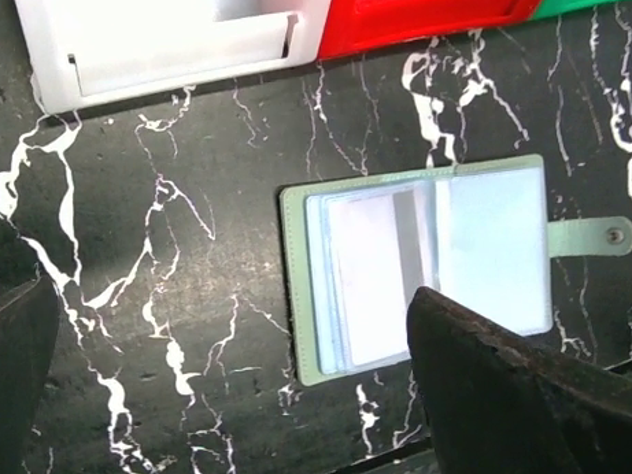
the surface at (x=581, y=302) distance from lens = 39.3 centimetres.
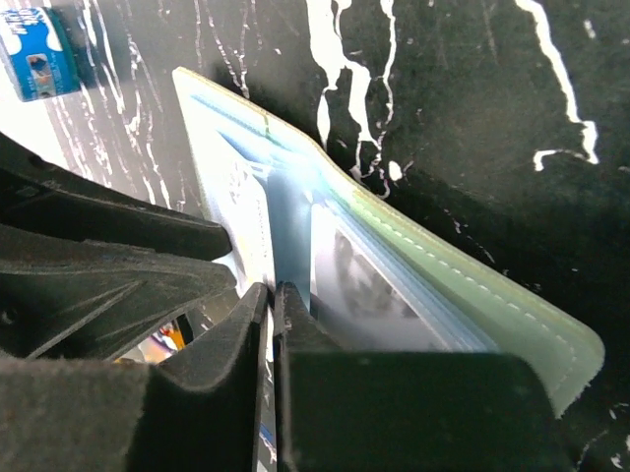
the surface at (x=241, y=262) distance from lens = 18.2 centimetres.
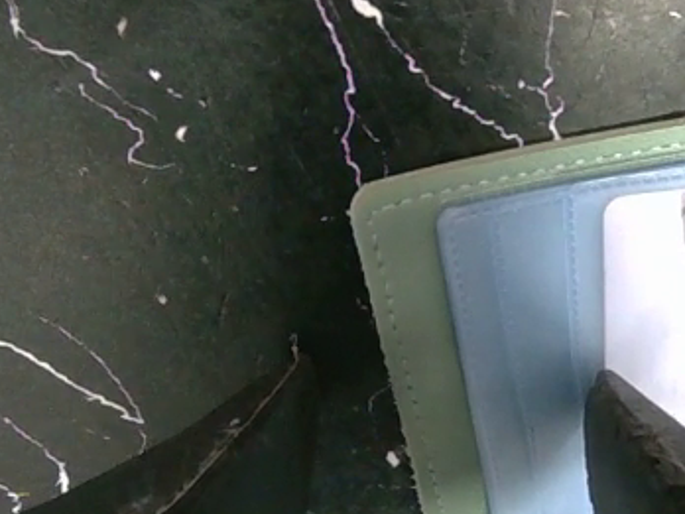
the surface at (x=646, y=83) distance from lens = 12.4 centimetres.
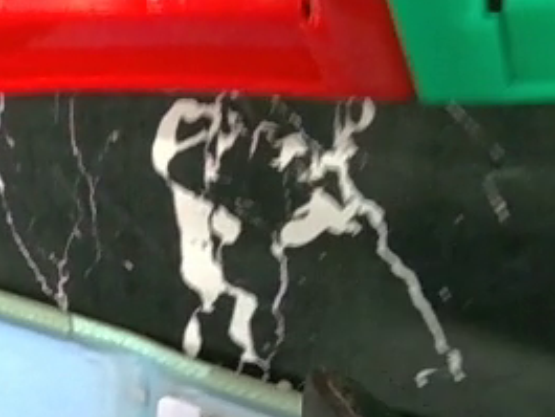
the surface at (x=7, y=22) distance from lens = 17.3 centimetres.
